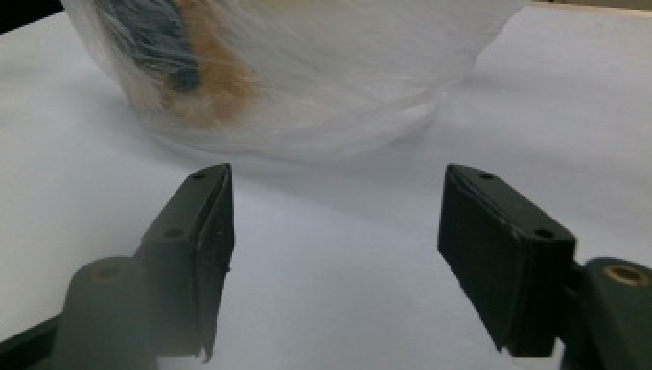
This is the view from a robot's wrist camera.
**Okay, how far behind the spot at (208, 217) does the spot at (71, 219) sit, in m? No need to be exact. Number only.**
0.16

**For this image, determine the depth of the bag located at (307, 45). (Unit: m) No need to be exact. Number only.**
0.22

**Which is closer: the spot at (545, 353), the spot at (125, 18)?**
spot at (545, 353)

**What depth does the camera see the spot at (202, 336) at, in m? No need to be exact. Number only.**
0.08

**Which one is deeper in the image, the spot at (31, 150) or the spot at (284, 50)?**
spot at (31, 150)

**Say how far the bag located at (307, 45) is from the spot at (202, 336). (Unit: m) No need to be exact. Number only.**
0.18

